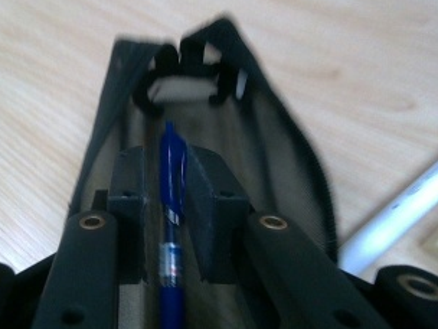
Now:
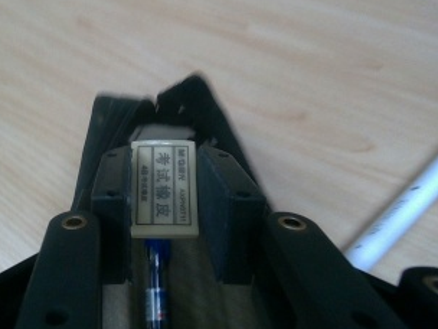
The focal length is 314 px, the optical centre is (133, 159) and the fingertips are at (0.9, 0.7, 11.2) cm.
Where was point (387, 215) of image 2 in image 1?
[428, 175]
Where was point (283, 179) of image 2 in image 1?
[312, 137]
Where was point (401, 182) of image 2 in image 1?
out of view
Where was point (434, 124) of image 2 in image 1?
out of view
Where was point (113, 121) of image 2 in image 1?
[131, 66]
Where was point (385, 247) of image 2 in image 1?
[423, 208]
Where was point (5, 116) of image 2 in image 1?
[19, 72]
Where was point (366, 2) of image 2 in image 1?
out of view
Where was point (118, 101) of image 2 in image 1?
[138, 45]
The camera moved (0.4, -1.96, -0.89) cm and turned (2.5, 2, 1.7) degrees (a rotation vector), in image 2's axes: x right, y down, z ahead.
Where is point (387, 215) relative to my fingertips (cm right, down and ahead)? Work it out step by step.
Same point in image 1: (428, 175)
Lens distortion: small
With the camera's turn undone = (428, 175) rotated by (-2.5, -2, -1.7) degrees = (409, 180)
Disparity in y = 180 - 215 = -35 px
Pixels from centre = 180 - 159 = 21 px
Depth = (focal length * move down - pixels from centre * move ahead) / disparity = (314 * (-1.96) - 21 * (-0.89)) / (-35) = (-615.44 - (-18.69)) / (-35) = -596.75 / (-35) = 17.1 cm
Right of the camera ~ 14.0 cm
Down from the camera ~ 3.1 cm
From the fingertips = (right, down, depth) - fingertips = (14.0, 3.1, 17.1) - (0.9, 0.7, 11.2) = (13.1, 2.4, 5.9) cm
Between the fingers? no
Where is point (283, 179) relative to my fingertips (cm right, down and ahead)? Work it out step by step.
Same point in image 1: (312, 137)
Lens distortion: small
With the camera's turn undone = (312, 137) rotated by (-2.5, -2, -1.7) degrees = (297, 146)
Disparity in y = 146 - 179 = -33 px
Pixels from centre = 146 - 159 = -13 px
Depth = (focal length * move down - pixels from centre * move ahead) / disparity = (314 * (-1.96) - (-13) * (-0.89)) / (-33) = (-615.44 - 11.57) / (-33) = -627.01 / (-33) = 19.0 cm
Right of the camera = (x - centre x) * depth / focal length = (283 - 133) * 19.0 / 314 = 9.1 cm
Down from the camera = (y - centre y) * depth / focal length = (179 - 159) * 19.0 / 314 = 1.2 cm
From the fingertips = (right, down, depth) - fingertips = (9.1, 1.2, 19.0) - (0.9, 0.7, 11.2) = (8.2, 0.5, 7.8) cm
Between the fingers? no
